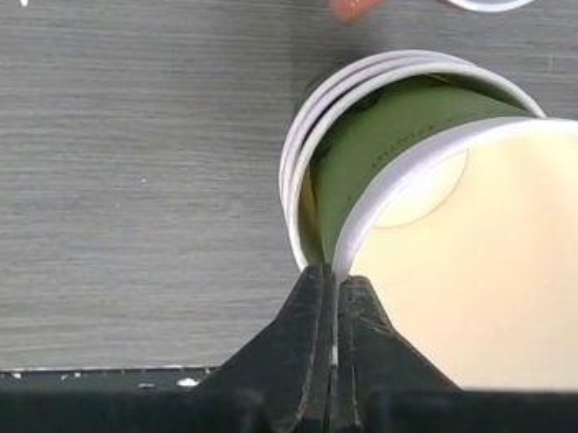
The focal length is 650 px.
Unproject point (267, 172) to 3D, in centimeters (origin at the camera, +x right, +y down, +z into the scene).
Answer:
(-1.0, -2.3, 33.3)

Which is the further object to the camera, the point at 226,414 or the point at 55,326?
the point at 55,326

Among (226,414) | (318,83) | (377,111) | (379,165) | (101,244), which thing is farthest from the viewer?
(101,244)

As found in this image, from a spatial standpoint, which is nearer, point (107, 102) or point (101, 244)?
point (107, 102)

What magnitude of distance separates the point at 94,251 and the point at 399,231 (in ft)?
0.581

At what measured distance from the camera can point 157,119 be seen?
1.051 ft

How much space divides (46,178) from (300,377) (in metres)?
0.271

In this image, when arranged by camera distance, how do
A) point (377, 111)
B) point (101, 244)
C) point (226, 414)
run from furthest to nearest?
point (101, 244) → point (377, 111) → point (226, 414)

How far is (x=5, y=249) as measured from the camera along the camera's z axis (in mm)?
336

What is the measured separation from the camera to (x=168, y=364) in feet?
1.191

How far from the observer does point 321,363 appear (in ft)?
0.301

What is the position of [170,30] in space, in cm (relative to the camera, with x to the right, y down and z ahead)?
(-5.5, -8.7, 30.8)

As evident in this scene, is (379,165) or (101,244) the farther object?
(101,244)

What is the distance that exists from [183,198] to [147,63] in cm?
6.8

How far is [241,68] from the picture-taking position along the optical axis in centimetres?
31.6

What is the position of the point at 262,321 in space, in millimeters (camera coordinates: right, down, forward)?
(-14, 58, 359)

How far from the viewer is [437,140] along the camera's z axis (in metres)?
0.143

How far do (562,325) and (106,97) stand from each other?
0.232 meters

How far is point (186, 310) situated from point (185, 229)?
4.6 centimetres

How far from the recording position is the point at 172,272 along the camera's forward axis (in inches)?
13.63

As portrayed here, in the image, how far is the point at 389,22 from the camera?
313mm

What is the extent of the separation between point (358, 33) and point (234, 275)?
0.141 m

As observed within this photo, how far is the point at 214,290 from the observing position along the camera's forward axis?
0.351 m
